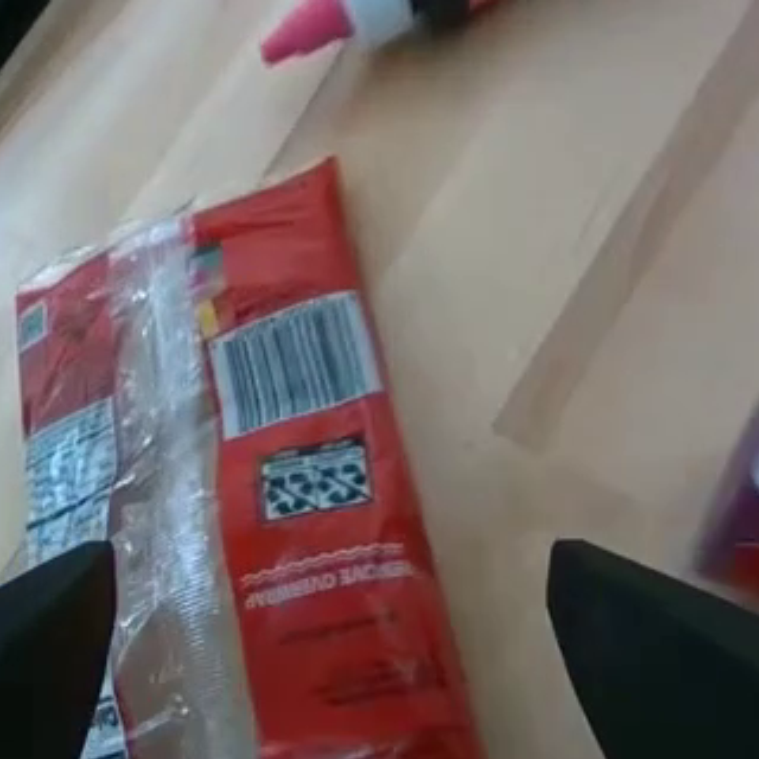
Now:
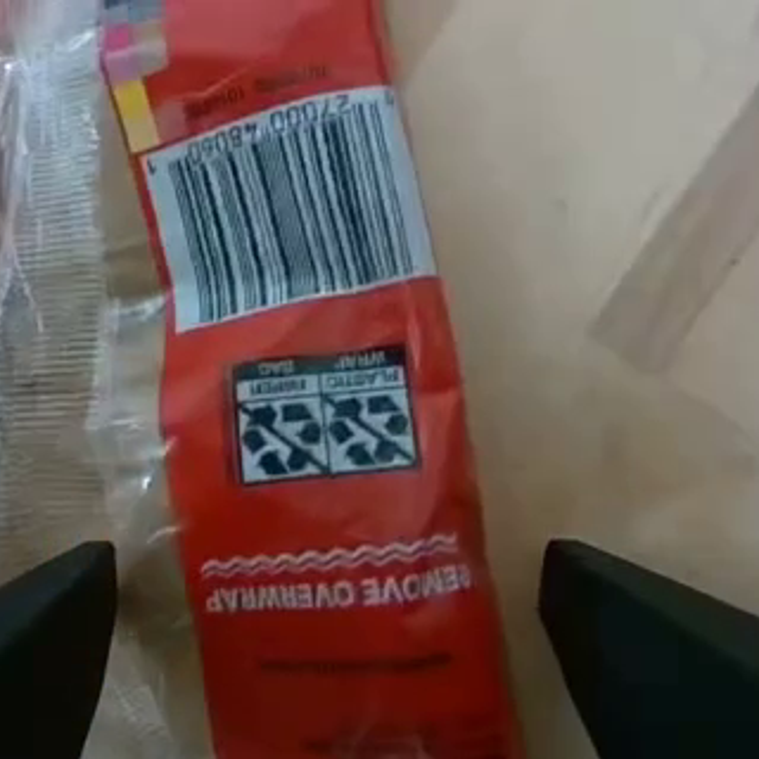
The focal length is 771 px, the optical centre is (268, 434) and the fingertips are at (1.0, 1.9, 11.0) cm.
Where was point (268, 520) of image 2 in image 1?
[281, 542]
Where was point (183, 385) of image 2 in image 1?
[230, 470]
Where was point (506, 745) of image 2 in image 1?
[447, 676]
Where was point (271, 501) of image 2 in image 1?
[282, 530]
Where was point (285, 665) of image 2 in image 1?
[293, 628]
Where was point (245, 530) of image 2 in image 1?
[267, 550]
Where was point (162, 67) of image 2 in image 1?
[222, 291]
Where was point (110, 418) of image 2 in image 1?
[188, 494]
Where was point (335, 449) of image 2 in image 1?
[321, 496]
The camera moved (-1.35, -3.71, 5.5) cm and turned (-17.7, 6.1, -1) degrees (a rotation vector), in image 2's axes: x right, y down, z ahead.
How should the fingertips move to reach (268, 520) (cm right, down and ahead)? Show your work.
Same point in image 1: (281, 542)
Lens distortion: small
Corrected for the turn = (281, 542) rotated by (17.7, -6.1, 1) degrees = (198, 301)
Shift in y = 301 - 520 = -219 px
Pixels from centre = 301 - 434 = -133 px
Depth = (focal length * move down - pixels from centre * move ahead) / shift = (771 * (-3.71) - (-133) * 5.5) / (-219) = (-2860.41 - (-731.5)) / (-219) = -2128.91 / (-219) = 9.7 cm
Right of the camera = (x - centre x) * depth / focal length = (268 - 268) * 9.7 / 771 = 0.0 cm
Down from the camera = (y - centre y) * depth / focal length = (520 - 434) * 9.7 / 771 = 1.1 cm
From the fingertips = (right, down, depth) - fingertips = (0.0, 1.1, 9.7) - (1.0, 1.9, 11.0) = (-1.0, -0.8, -1.3) cm
If I closed now, would that point be between the fingertips? maybe
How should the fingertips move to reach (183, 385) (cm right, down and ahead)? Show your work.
Same point in image 1: (230, 470)
Lens distortion: small
Corrected for the turn = (230, 470) rotated by (17.7, -6.1, 1) degrees = (145, 224)
Shift in y = 224 - 385 = -161 px
Pixels from centre = 224 - 434 = -210 px
Depth = (focal length * move down - pixels from centre * move ahead) / shift = (771 * (-3.71) - (-210) * 5.5) / (-161) = (-2860.41 - (-1155)) / (-161) = -1705.41 / (-161) = 10.6 cm
Right of the camera = (x - centre x) * depth / focal length = (183 - 268) * 10.6 / 771 = -1.2 cm
Down from the camera = (y - centre y) * depth / focal length = (385 - 434) * 10.6 / 771 = -0.7 cm
From the fingertips = (right, down, depth) - fingertips = (-1.2, -0.7, 10.6) - (1.0, 1.9, 11.0) = (-2.2, -2.6, -0.4) cm
If I closed now, would that point be between the fingertips? no
